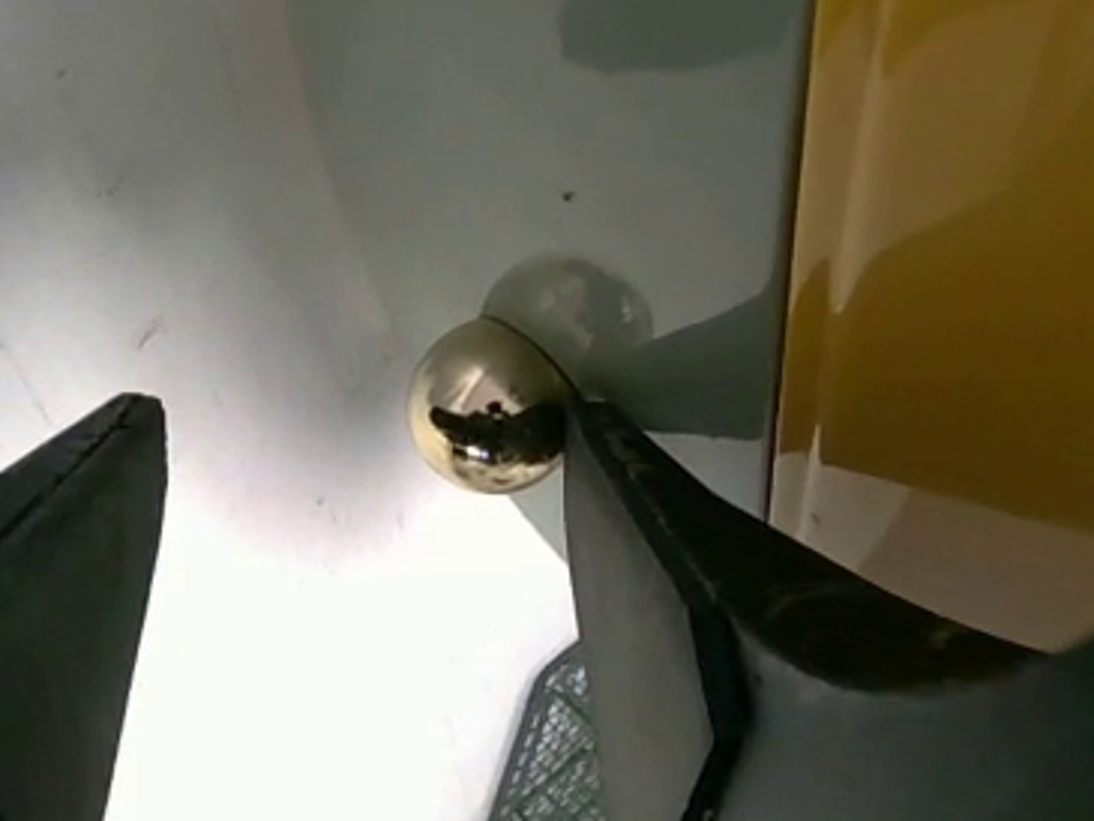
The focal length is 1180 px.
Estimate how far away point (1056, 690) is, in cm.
4.0
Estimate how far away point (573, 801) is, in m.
0.551
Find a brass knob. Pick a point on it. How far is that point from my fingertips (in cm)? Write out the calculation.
Where the fingertips would meet: at (361, 425), depth ≈ 14.9 cm
Brass knob: at (490, 394), depth ≈ 14.7 cm
Forward = object depth - fingertip depth = 14.7 - 14.9 = -0.2 cm
Right of the fingertips ≈ 1.6 cm
Down from the fingertips ≈ -0.4 cm
Total distance = √(forward² + right² + down²) = √((-0.2)² + 1.6² + (-0.4)²) = 1.7 cm
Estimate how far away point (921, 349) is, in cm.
8.0
